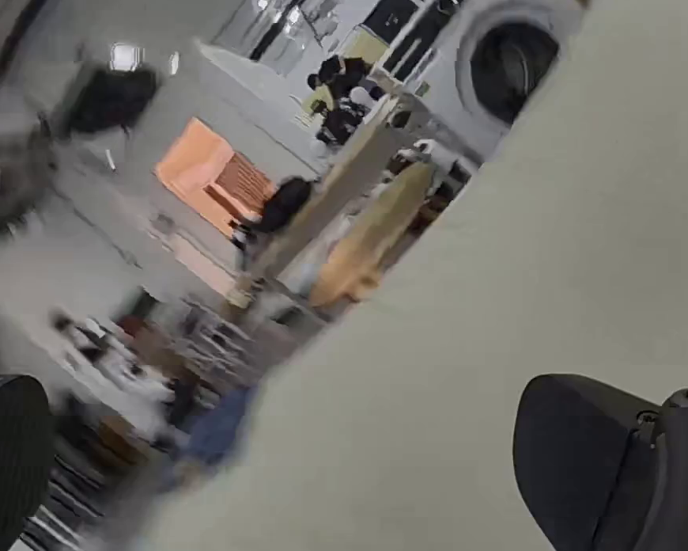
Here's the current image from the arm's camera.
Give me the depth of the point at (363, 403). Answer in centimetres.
I'd say 64.6 centimetres.
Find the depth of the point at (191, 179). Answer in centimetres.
I'd say 663.1 centimetres.
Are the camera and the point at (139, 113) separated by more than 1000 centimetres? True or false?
false
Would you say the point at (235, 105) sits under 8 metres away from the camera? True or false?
true
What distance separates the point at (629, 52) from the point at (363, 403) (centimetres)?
Close to 66.5 centimetres.
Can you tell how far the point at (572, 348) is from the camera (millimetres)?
It's 391 millimetres away.
